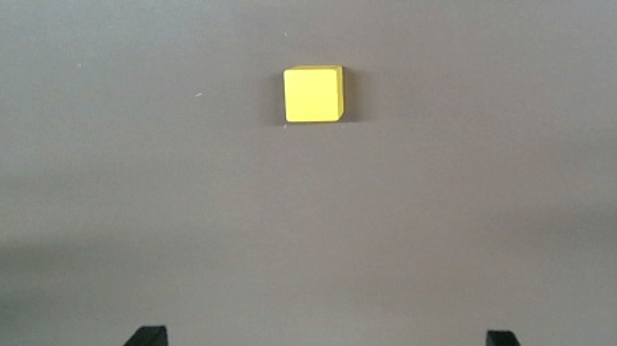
I need the width of the yellow block.
Answer: 54 millimetres
Let me know the depth of the yellow block.
Answer: 503 millimetres
